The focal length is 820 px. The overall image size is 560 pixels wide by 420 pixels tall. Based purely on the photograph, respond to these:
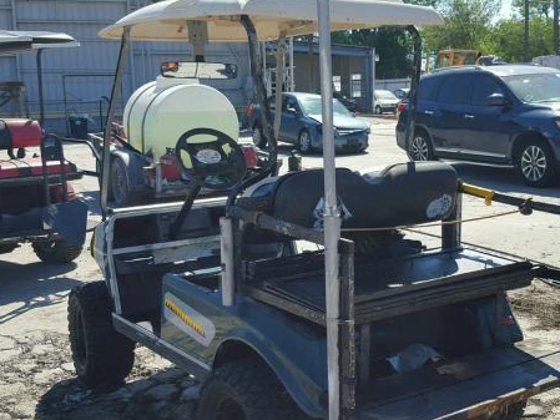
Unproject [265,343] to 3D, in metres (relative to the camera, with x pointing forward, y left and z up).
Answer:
(3.51, 0.06, -0.57)

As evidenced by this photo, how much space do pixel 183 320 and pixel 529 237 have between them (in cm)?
554

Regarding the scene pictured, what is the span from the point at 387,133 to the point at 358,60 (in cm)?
1679

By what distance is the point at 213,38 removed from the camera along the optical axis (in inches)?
218

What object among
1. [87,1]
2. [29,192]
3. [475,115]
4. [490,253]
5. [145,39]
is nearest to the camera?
[490,253]

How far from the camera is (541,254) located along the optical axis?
26.2 ft

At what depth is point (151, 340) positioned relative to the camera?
451 centimetres

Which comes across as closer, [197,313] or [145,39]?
[197,313]

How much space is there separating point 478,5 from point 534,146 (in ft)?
216

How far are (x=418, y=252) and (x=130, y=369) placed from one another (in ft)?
6.84

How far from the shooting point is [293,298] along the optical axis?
3.42 meters

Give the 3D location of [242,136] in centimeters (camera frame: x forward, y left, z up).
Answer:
(2375, 107, 210)

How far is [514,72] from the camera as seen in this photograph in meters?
13.4

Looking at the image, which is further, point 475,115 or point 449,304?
point 475,115

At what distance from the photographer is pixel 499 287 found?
12.1 feet

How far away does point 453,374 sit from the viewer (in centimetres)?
358

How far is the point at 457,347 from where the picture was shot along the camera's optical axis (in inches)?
157

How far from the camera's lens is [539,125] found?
12190 mm

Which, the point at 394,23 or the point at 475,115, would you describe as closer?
the point at 394,23

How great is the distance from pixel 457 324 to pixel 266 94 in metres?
1.44

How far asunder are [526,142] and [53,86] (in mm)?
20348

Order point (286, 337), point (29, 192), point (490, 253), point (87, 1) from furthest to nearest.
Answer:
point (87, 1)
point (29, 192)
point (490, 253)
point (286, 337)

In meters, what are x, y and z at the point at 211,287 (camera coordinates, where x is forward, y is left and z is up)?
(4.33, 0.36, -0.41)
